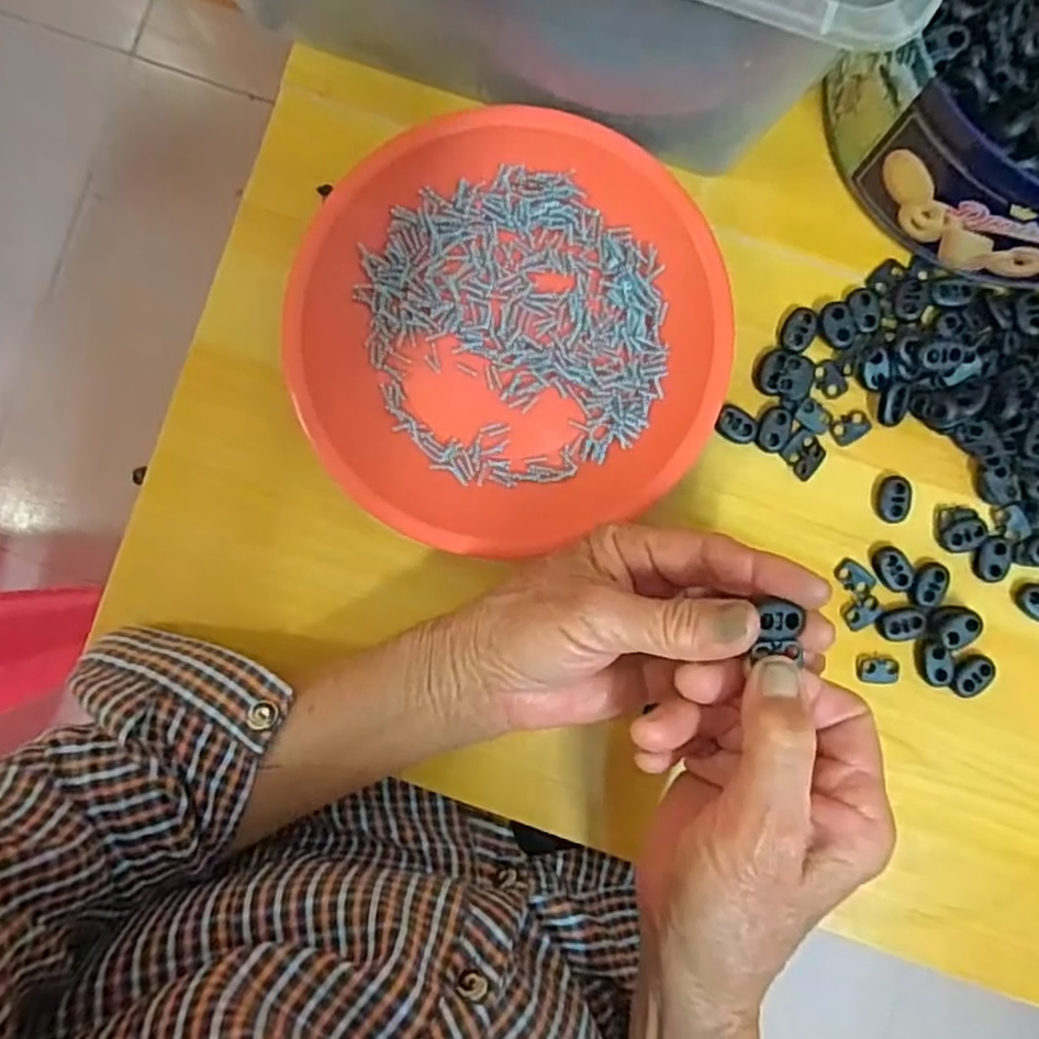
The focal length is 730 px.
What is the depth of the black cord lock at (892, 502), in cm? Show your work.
Edges: (892, 474), (892, 524)
Real span: about 2.3 cm
Span in the image = 524 - 474 = 50 px
Distance = focal length * real span / span in the image = 730 * 2.3 / 50 = 33.6 cm
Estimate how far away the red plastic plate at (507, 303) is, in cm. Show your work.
Edges: (280, 332), (733, 332)
Real span: about 20.8 cm
Span in the image = 733 - 280 = 453 px
Distance = focal length * real span / span in the image = 730 * 20.8 / 453 = 33.5 cm
